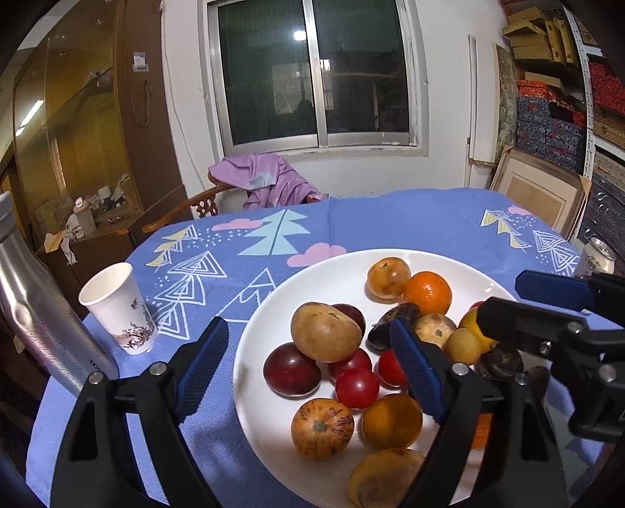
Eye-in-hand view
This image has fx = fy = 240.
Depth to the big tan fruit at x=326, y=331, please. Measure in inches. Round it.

5

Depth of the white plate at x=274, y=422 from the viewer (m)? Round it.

0.13

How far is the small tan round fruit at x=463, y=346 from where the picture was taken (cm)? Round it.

13

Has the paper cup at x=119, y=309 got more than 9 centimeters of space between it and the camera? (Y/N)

Y.

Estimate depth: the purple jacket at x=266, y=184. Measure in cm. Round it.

91

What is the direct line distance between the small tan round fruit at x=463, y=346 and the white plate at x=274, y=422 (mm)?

135

